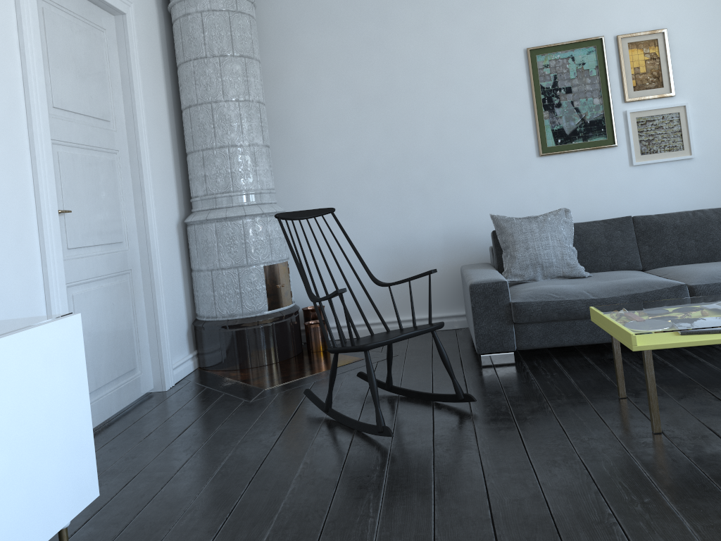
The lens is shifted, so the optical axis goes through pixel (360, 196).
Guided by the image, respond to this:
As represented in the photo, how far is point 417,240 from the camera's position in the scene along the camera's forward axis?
4.72 m

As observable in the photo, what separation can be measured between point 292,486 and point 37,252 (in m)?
1.54

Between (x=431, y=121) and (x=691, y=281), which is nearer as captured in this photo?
(x=691, y=281)

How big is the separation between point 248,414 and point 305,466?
0.82m

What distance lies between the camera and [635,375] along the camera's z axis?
307cm

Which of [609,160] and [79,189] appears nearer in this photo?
[79,189]

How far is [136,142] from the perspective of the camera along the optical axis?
385 centimetres

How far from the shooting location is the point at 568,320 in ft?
11.4

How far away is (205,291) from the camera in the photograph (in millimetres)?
4246

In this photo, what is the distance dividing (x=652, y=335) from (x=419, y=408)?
3.65 feet

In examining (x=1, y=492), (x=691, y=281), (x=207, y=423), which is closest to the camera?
(x=1, y=492)

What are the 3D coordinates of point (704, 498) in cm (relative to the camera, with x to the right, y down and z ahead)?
(102, 90, 184)

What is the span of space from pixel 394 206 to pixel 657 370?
219 cm

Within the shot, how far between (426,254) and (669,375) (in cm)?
202

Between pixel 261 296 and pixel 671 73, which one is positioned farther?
pixel 671 73

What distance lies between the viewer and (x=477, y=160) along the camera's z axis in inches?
184

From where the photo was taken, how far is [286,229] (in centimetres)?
455

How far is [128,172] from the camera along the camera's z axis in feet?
12.5

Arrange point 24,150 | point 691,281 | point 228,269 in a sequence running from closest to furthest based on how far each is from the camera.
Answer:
point 24,150 < point 691,281 < point 228,269

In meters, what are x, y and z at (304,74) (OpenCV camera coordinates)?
(-0.44, -0.95, 4.83)

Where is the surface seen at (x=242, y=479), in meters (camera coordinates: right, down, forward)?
(-0.45, 1.08, 2.36)

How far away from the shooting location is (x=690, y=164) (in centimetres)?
450

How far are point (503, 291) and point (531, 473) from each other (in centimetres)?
145
